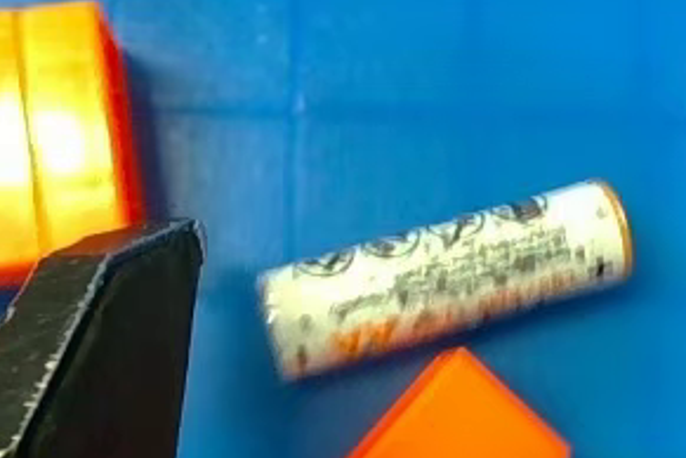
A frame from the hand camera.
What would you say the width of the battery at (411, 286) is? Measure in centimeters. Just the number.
1.4
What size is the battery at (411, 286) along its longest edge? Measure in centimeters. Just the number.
4.7
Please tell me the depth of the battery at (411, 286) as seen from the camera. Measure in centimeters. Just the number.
11.4
